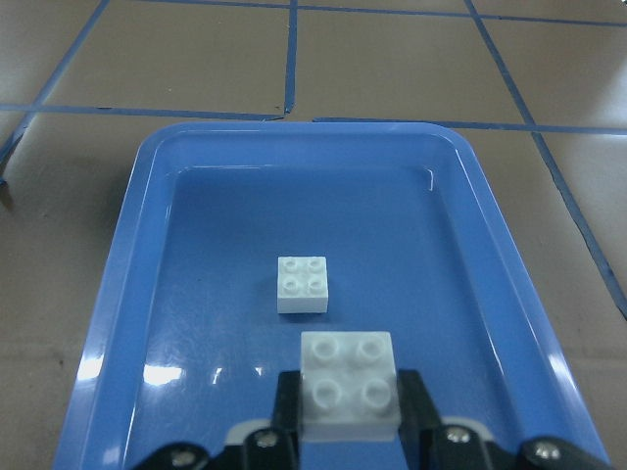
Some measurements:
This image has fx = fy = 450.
Question: Out of the spot at pixel (15, 31) and the spot at pixel (72, 373), which is closer in?
Answer: spot at pixel (72, 373)

Question: Which is the more faraway one, the resting block at (303, 283) or the held block at (349, 388)?
Answer: resting block

Question: nearer the camera? the spot at pixel (276, 207) or the spot at pixel (62, 349)
Answer: spot at pixel (62, 349)

Question: Say the depth of the spot at pixel (586, 132). Report lengths in meters. Leave out the unit.
Answer: 0.441

Question: distance from camera to the spot at pixel (264, 41) (meters)? Leave out the unit.
Answer: 0.527

Question: Guess how far the spot at pixel (507, 319) is from the lens. Report lengths in meters. Leave out the unit.
Answer: 0.280

